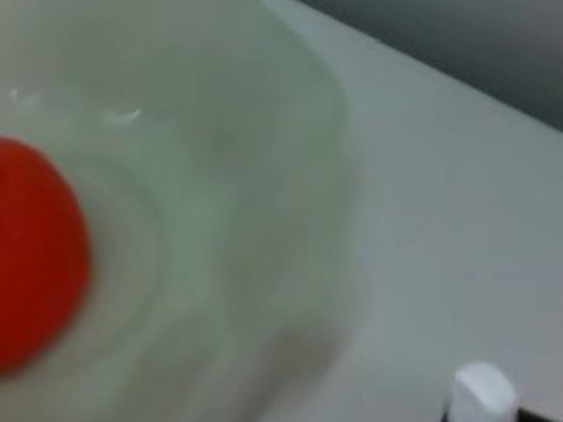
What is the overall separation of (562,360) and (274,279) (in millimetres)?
100

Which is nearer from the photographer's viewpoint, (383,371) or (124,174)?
(383,371)

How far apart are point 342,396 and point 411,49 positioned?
174 millimetres

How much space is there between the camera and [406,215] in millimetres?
391

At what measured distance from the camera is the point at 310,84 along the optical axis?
1.191 feet

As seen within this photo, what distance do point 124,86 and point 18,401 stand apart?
0.121 meters

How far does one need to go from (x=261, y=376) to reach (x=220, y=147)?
3.37 inches

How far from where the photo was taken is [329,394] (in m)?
0.356

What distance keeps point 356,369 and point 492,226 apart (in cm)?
7.4

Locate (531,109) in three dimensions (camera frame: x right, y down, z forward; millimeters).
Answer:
(107, -43, 453)

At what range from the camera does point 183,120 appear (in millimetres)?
405

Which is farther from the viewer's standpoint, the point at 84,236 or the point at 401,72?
the point at 401,72

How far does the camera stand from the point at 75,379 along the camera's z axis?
362mm

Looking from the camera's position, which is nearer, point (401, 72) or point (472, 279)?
point (472, 279)

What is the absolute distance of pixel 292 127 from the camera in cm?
36.7

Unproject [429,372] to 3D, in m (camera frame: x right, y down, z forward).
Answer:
(0.049, 0.053, 0.358)

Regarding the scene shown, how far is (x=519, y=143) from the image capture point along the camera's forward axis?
0.406 metres

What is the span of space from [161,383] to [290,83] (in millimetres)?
107

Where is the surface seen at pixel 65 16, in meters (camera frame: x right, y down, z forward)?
(-0.079, -0.072, 0.407)

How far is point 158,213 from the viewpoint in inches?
15.56

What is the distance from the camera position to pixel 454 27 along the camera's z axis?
442 mm
